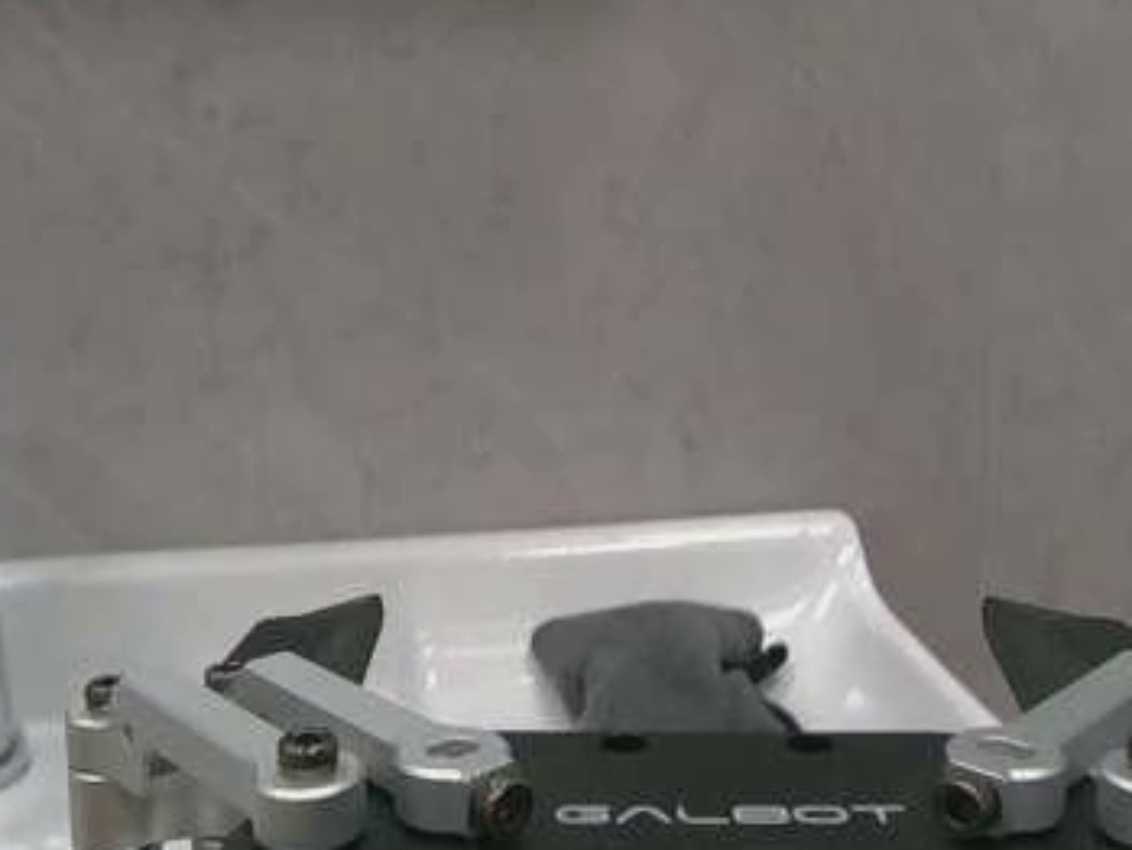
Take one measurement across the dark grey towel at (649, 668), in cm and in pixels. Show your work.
True span ≈ 10.3 cm
Opposite edges: (543, 668), (776, 668)
Apparent span = 776 - 543 = 233 px
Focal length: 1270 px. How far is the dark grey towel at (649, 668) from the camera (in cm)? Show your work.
Depth = focal length × true span / apparent span = 1270 × 10.3 / 233 = 56.1 cm
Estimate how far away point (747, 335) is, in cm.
62.3
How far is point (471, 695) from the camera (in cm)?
56.8
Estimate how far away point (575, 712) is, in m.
0.55
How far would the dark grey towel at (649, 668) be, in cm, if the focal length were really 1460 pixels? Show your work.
Depth = focal length × true span / apparent span = 1460 × 10.3 / 233 = 64.5 cm
